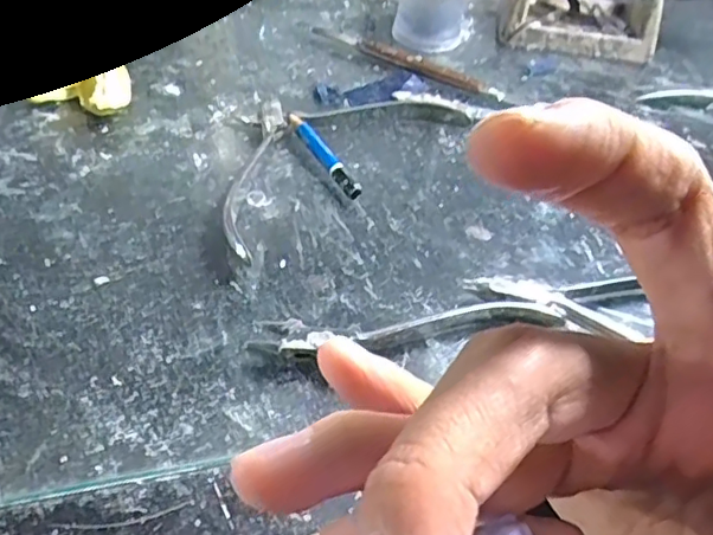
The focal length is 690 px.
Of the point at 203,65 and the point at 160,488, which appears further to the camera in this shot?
the point at 203,65

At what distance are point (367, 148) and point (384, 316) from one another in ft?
0.374

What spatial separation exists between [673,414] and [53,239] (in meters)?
0.260

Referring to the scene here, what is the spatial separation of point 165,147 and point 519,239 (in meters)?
0.180

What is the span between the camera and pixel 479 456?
88 mm

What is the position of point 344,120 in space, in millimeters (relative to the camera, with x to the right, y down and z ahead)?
(-7, -81, 376)

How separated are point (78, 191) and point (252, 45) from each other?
0.160 m

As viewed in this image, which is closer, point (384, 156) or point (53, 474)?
point (53, 474)

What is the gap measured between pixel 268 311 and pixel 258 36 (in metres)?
0.226

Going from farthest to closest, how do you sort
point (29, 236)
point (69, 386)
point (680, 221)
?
point (29, 236) → point (69, 386) → point (680, 221)

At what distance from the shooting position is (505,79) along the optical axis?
0.422 metres

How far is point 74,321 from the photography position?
0.266 m

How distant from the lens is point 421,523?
0.081 meters

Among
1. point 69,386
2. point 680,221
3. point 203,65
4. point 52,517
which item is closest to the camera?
point 680,221

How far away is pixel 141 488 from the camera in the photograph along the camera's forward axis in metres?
0.225

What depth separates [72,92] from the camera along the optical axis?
0.363m

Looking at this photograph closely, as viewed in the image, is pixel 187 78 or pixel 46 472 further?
pixel 187 78

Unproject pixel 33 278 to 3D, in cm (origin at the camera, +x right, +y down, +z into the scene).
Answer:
(-13.0, 0.5, 27.8)

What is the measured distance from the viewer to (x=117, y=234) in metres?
0.301

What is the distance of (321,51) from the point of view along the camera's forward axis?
42.4 centimetres

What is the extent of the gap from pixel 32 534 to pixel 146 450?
4.1 centimetres

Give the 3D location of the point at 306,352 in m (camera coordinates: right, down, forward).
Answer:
(-0.019, 0.031, 0.255)

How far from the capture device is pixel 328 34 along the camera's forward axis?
43.5cm
